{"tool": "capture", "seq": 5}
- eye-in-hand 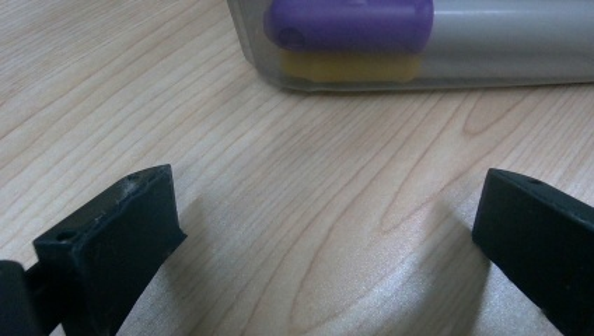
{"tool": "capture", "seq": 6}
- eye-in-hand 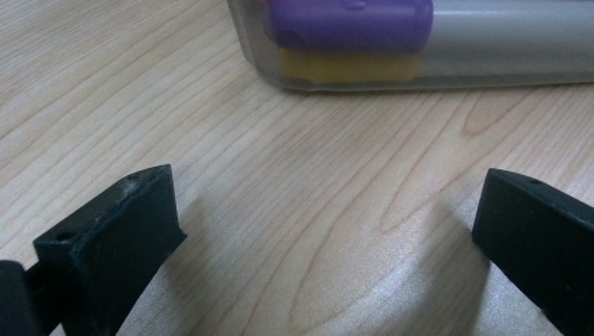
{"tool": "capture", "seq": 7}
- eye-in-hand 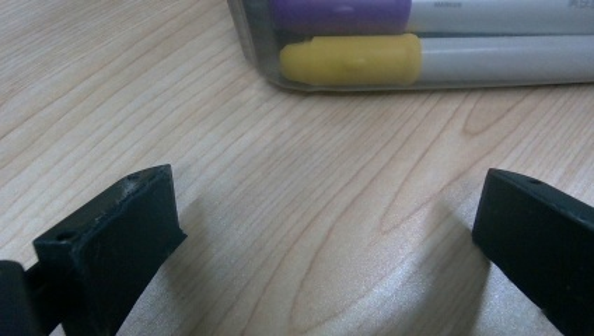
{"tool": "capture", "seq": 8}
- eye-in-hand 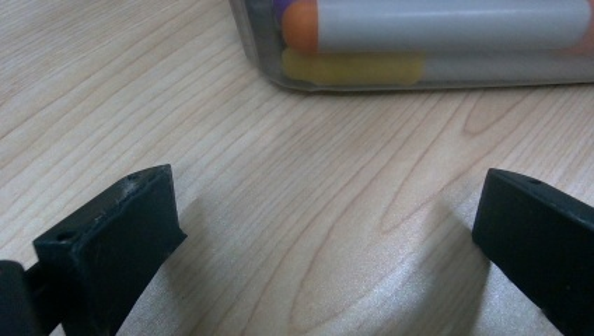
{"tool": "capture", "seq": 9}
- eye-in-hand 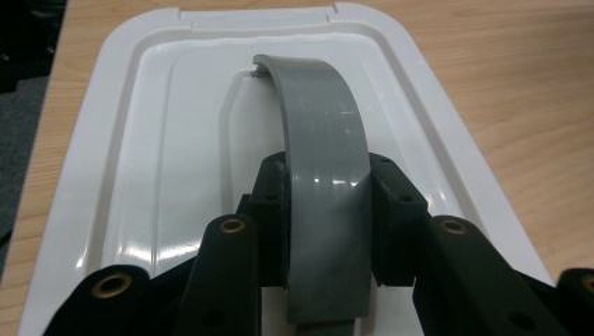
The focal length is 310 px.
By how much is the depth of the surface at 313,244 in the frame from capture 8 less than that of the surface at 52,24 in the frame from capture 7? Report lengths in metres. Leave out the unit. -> 0.038
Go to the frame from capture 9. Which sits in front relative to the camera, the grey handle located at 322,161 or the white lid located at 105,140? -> grey handle
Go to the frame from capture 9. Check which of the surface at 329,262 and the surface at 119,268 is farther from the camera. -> surface at 329,262
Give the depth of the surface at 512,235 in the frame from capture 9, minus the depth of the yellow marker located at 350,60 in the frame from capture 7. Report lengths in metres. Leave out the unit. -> 0.029
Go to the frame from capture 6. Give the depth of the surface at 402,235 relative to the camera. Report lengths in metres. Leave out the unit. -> 0.098
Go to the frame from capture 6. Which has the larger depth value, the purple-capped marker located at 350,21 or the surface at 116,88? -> surface at 116,88
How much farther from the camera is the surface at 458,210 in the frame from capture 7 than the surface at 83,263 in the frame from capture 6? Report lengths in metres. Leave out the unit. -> 0.047
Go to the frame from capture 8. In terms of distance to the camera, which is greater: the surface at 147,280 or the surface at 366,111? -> surface at 366,111
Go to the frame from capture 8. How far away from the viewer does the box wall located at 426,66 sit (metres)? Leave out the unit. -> 0.106
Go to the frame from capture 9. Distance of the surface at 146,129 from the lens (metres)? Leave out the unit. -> 0.164
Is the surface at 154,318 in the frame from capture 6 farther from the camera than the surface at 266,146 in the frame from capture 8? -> Nope
